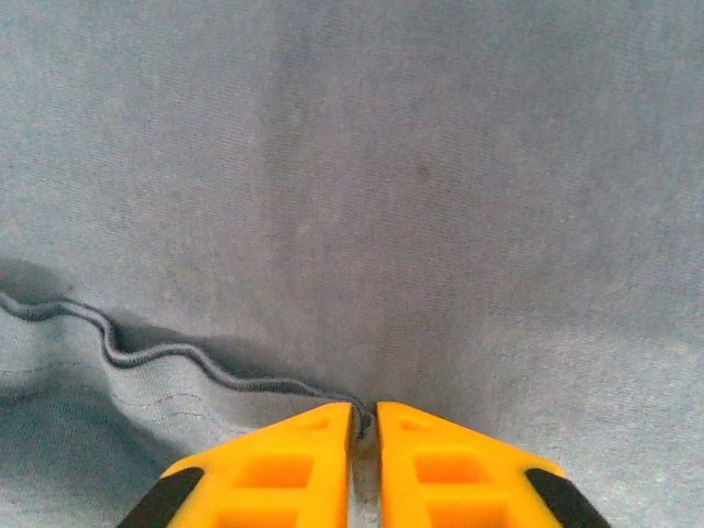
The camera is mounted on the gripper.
(1) Compared to the point at column 501, row 120, how much farther from the lens is the point at column 101, row 273? Round it.
Solution: 3 cm
(2) I need to know if the point at column 454, row 342 is closer than 5 cm to the camera. Write 1 for yes and 0 for no.
Solution: 0
(3) Estimate the camera's range to the point at column 464, row 394. Round it.
Solution: 10 cm
(4) Roughly how far is the point at column 501, row 120 from the point at column 101, row 273 in the actual scene? Round it.
Solution: 10 cm
(5) Give me the depth of the point at column 481, row 103. Round it.
Solution: 8 cm
(6) Determine the distance from the point at column 464, row 394 to the point at column 481, row 103. Round it.
Solution: 6 cm
(7) How far does the camera sit from the point at column 76, row 143? Round it.
Solution: 9 cm
(8) Is the point at column 241, row 20 less than 3.6 cm out from the lens? Write 1 for yes and 0 for no.
Solution: 0
